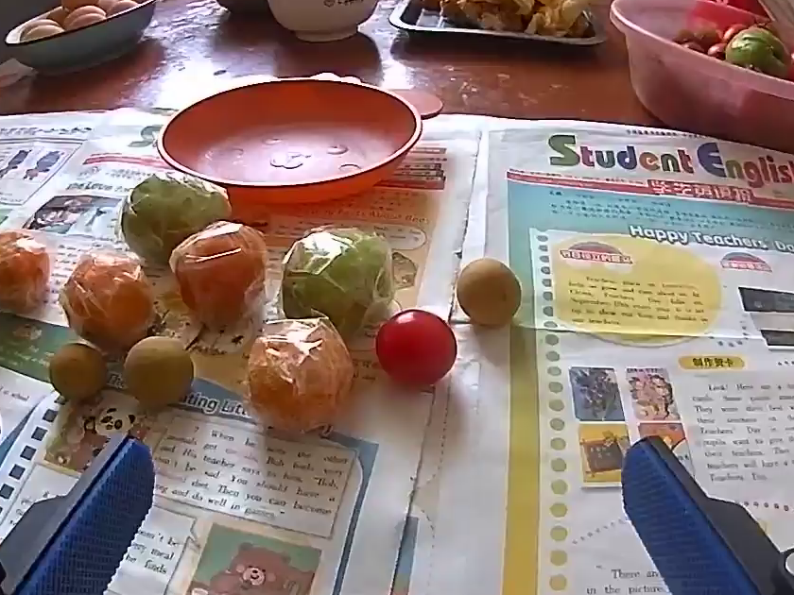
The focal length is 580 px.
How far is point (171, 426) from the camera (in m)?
0.202
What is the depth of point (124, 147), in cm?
36.1
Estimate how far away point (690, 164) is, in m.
0.319
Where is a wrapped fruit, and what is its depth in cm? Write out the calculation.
Location: (300, 374)
Edges: (296, 319), (303, 433)
Span in the image = sqrt((303 - 296)^2 + (433 - 319)^2) = 114 px
True span ≈ 3.8 cm
Distance from the camera = focal length * true span / span in the image = 580 * 3.8 / 114 = 19.3 cm
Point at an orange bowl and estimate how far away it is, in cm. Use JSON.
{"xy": [290, 141], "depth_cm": 35.6}
